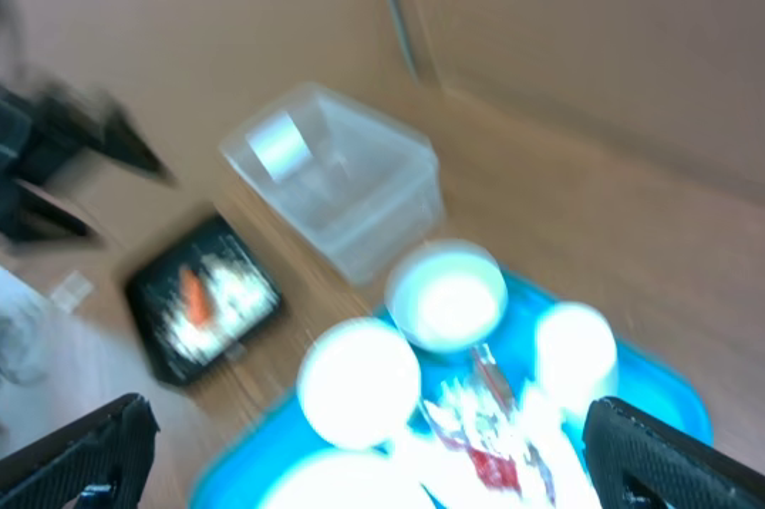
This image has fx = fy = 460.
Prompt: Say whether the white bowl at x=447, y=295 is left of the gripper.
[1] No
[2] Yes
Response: [1] No

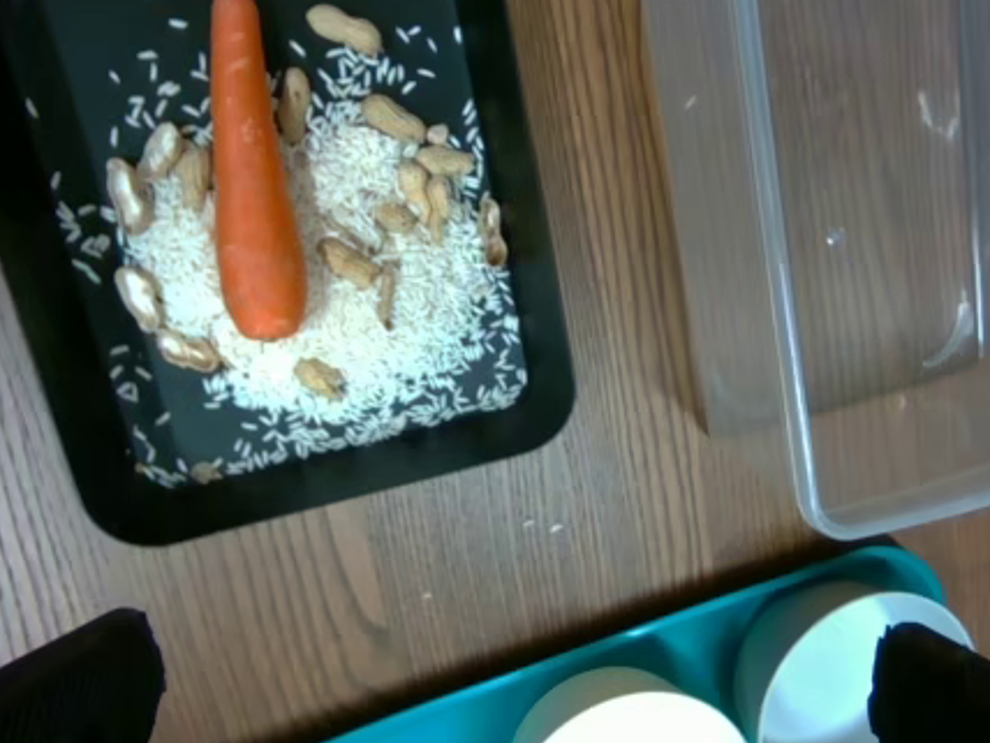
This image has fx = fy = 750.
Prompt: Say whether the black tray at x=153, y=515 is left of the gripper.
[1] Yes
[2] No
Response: [1] Yes

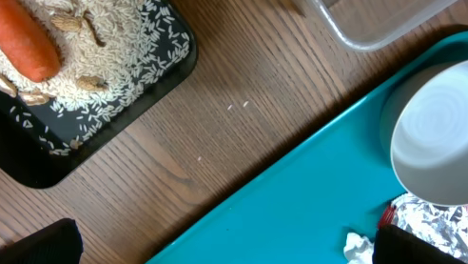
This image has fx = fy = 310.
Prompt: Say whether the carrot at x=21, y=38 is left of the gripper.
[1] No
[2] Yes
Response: [2] Yes

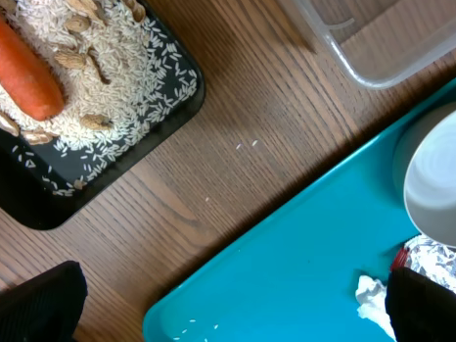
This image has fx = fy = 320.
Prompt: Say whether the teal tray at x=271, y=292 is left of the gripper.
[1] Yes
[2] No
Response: [2] No

